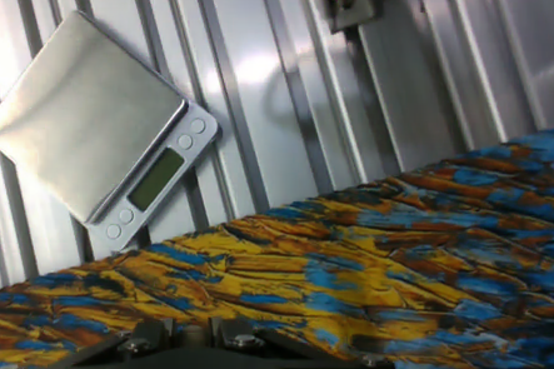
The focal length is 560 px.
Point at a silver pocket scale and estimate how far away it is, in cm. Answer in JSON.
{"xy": [98, 128], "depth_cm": 35.4}
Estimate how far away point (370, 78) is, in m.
0.34
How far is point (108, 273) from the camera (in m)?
0.36
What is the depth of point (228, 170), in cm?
35.2
